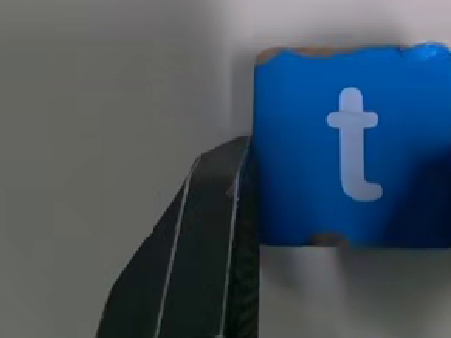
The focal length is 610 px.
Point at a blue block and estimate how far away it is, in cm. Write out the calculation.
Location: (354, 127)
Opposite edges: (355, 50), (355, 244)
Span in pixels = 244 - 50 = 194 px
Actual span: about 3.0 cm
Depth = focal length * actual span / span in pixels = 610 * 3.0 / 194 = 9.4 cm
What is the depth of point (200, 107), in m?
0.106
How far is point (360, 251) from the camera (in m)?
0.098
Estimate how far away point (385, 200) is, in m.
0.094
